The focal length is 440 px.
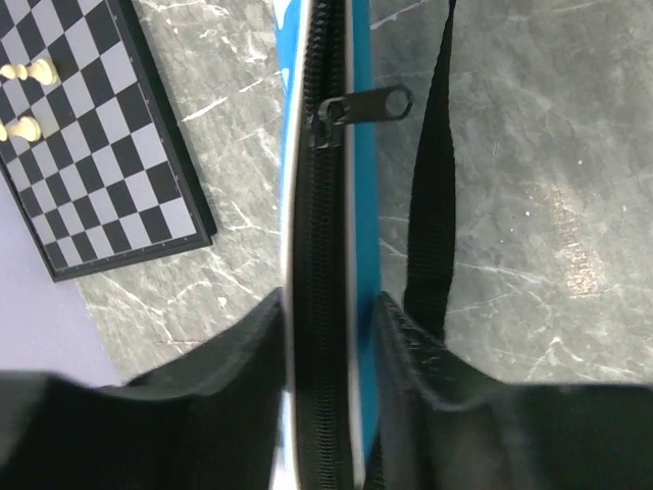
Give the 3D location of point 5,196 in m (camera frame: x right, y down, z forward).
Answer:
(-0.407, -0.061, 0.578)

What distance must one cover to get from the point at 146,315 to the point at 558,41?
0.513 m

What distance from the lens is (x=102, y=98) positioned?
432 mm

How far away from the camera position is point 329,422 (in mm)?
134

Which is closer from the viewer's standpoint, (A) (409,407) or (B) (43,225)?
(A) (409,407)

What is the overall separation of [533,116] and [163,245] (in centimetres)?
35.9

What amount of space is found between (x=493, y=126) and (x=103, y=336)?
58.1cm

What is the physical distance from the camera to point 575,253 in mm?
277

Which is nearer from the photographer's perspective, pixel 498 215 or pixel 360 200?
pixel 360 200

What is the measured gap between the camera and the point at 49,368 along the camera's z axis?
0.585 meters

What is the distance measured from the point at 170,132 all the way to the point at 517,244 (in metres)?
0.311

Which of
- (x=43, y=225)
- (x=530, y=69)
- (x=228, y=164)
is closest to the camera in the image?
(x=530, y=69)

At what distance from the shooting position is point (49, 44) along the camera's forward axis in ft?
1.462

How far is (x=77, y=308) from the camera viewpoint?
0.621 metres

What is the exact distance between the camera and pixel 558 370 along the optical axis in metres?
0.308

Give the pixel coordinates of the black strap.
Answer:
(433,204)

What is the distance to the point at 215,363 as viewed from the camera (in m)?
0.087

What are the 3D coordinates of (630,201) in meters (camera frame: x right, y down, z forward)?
(0.182, -0.026, 0.253)
